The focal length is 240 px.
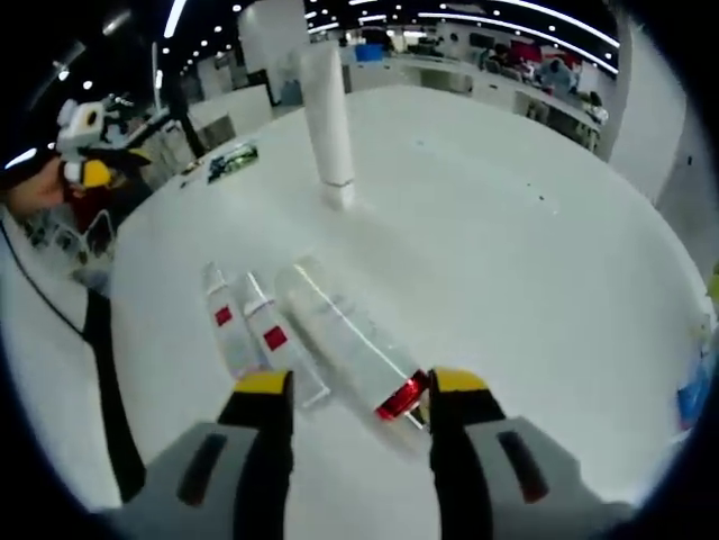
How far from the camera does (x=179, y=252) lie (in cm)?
25.8

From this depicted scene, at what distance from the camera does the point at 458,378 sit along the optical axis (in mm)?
92

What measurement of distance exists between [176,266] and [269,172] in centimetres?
21.2

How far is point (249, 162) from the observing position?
39.2 cm

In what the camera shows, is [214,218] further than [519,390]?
Yes

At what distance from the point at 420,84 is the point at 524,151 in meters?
2.617

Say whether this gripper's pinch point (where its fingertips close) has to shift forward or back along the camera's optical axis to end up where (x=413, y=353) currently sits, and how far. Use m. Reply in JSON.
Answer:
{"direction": "forward", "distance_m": 0.036}

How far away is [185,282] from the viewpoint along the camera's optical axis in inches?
8.80

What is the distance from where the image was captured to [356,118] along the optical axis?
0.485 metres

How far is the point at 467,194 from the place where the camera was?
273 millimetres

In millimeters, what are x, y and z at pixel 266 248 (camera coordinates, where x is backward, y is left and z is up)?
(-242, 103, 21)

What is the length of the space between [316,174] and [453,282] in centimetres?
24.8

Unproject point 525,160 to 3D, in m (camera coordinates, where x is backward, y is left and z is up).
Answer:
(-0.336, -0.314, 0.206)

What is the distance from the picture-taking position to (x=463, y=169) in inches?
12.22

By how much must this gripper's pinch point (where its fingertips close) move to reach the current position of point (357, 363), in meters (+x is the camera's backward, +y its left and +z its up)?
(-0.001, 0.013, 0.000)

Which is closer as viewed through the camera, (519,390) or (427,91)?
(519,390)

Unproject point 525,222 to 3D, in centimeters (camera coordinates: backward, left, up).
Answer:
(-23.6, -20.2, 5.6)

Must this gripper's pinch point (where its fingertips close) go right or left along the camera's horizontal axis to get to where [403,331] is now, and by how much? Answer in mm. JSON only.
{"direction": "right", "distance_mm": 21}

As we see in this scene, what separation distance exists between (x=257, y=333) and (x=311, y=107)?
20.2 centimetres

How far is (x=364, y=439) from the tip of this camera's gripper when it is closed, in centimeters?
6.1

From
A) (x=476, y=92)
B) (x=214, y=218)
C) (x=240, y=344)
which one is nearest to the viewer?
(x=240, y=344)

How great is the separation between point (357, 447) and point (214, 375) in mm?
133

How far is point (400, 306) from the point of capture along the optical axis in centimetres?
18.8

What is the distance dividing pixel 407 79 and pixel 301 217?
2.659 metres

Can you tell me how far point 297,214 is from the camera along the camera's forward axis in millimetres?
272

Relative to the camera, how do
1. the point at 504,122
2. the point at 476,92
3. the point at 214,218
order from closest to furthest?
the point at 214,218
the point at 504,122
the point at 476,92

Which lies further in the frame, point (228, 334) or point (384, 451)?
point (228, 334)
